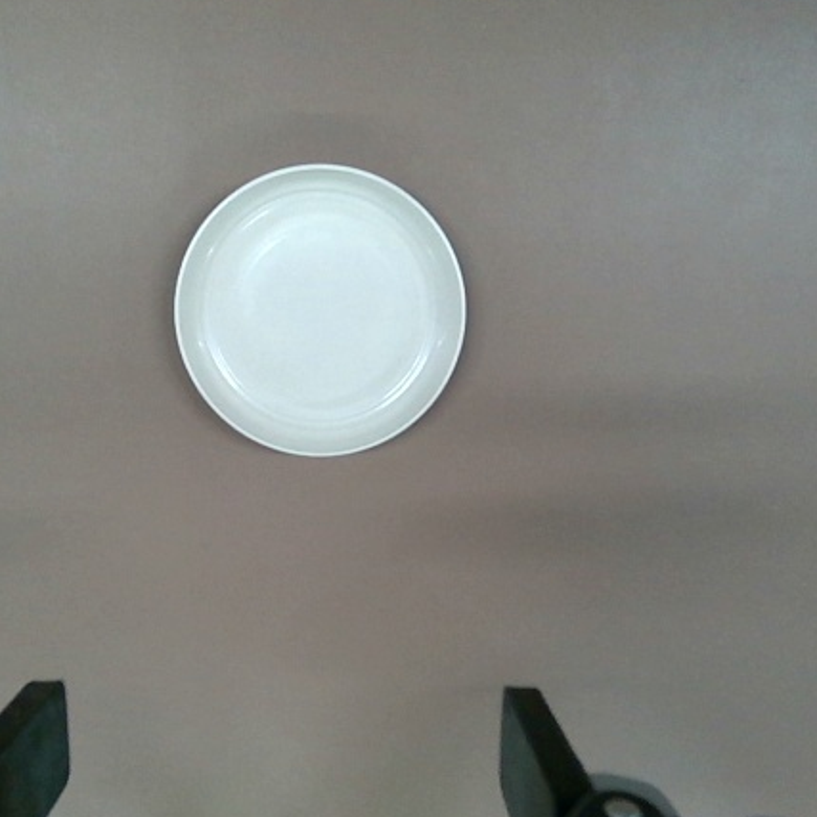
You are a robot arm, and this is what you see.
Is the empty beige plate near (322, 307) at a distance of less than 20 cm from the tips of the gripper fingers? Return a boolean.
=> False
